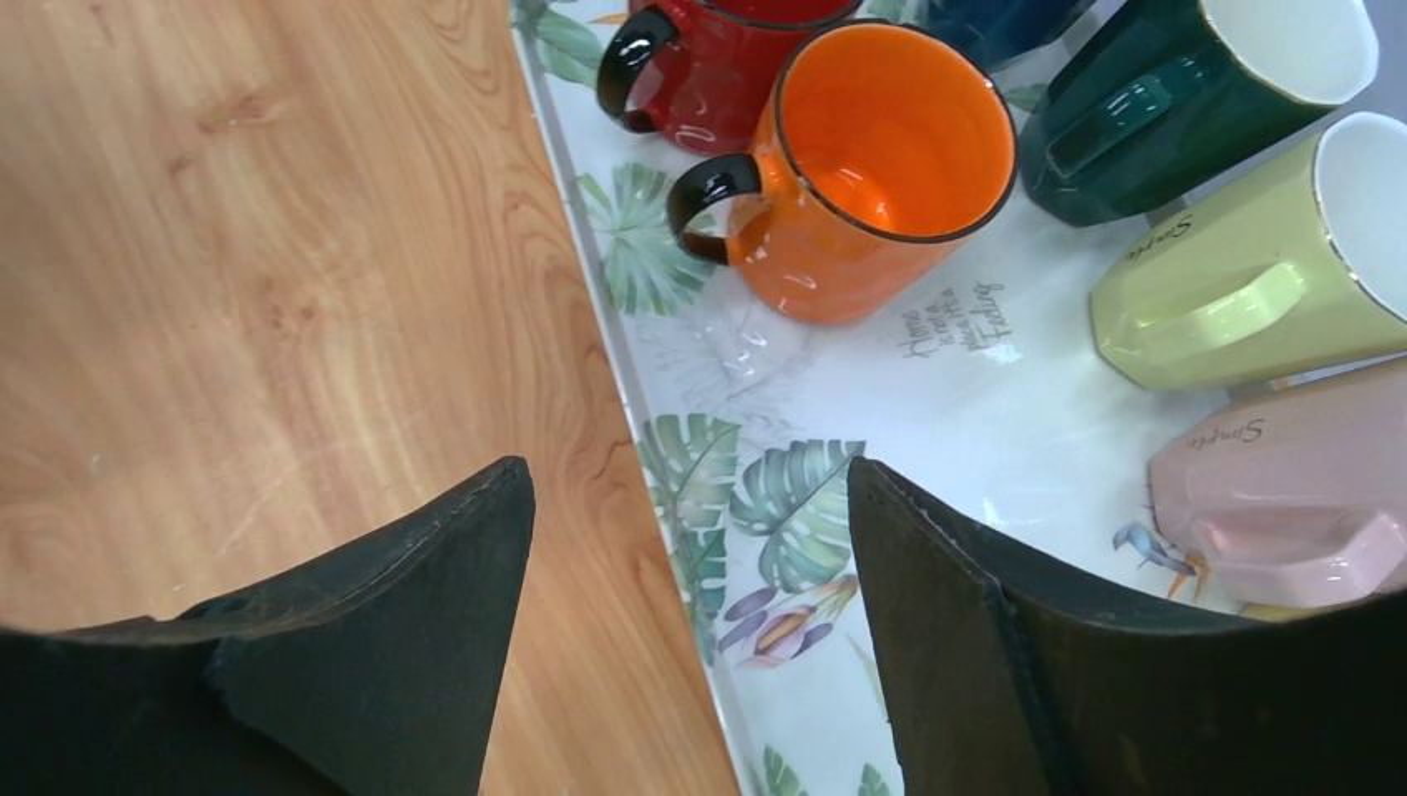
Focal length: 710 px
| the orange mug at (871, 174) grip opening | 7.6 centimeters. |
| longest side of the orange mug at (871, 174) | 11.3 centimeters. |
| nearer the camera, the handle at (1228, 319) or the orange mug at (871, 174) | The handle. |
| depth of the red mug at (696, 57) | 25.2 centimeters. |
